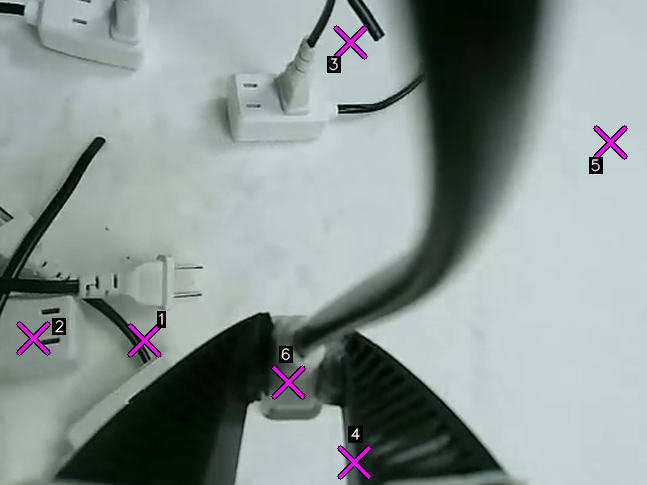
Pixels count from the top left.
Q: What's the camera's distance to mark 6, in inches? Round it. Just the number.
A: 5
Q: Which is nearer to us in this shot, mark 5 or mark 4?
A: mark 4
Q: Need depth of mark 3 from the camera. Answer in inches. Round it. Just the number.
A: 12
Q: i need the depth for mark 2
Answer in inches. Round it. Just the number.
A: 8
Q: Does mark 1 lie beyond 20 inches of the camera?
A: No
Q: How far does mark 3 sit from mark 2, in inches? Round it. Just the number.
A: 9
